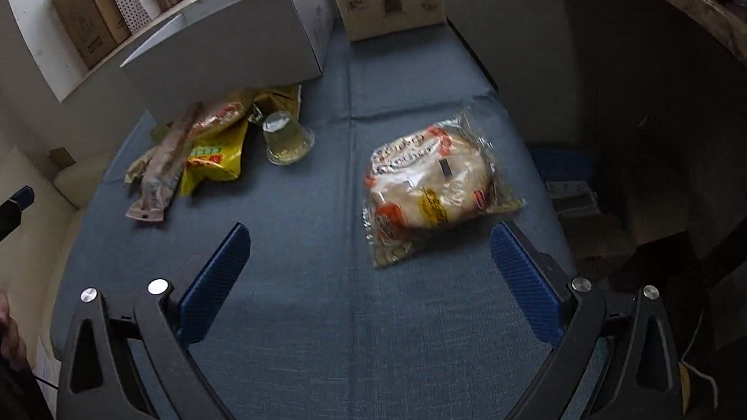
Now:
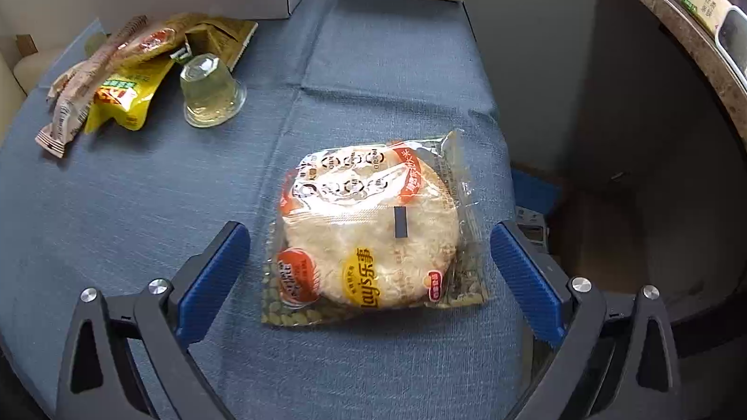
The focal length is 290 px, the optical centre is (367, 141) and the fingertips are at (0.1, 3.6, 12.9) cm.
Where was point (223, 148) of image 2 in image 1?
[310, 172]
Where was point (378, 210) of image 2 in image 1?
[430, 165]
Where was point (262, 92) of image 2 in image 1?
[325, 129]
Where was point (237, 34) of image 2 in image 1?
[290, 95]
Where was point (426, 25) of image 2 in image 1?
[425, 49]
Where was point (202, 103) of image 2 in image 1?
[283, 146]
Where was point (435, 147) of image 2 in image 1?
[455, 122]
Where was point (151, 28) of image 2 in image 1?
[216, 106]
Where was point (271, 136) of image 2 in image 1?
[343, 154]
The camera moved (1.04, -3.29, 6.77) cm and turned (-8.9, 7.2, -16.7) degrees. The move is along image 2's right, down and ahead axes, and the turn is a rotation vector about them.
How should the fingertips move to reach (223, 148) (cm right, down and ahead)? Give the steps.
Match in image 1: (310, 172)
Lens distortion: too large to triangulate
Depth by eye ≈ 15.3 cm
Right of the camera ≈ -8.3 cm
Down from the camera ≈ 0.4 cm
Offset = (right, down, depth) − fingertips = (-8.3, 0.4, 15.3) − (0.1, 3.6, 12.9) = (-8.4, -3.2, 2.4) cm
Between the fingers? no
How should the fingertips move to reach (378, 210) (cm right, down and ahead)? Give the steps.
Match in image 1: (430, 165)
Lens distortion: small
Without the rotation = (430, 165) rotated by (8.9, -7.2, 16.7) degrees = (390, 132)
Parallax in y = 132 − 210 = -78 px
Pixels from centre = 132 − 141 = -9 px
Depth = (focal length × move down − pixels from centre × move ahead) ÷ parallax = (290 × (-3.29) − (-9) × 6.77) ÷ (-78) = (-954.1 − (-60.93)) ÷ (-78) = -893.17 ÷ (-78) = 11.5 cm
Right of the camera = (x − centre x) × depth ÷ focal length = (378 − 367) × 11.5 ÷ 290 = 0.4 cm
Down from the camera = (y − centre y) × depth ÷ focal length = (210 − 141) × 11.5 ÷ 290 = 2.7 cm
Offset = (right, down, depth) − fingertips = (0.4, 2.7, 11.5) − (0.1, 3.6, 12.9) = (0.3, -0.9, -1.4) cm
Between the fingers? maybe
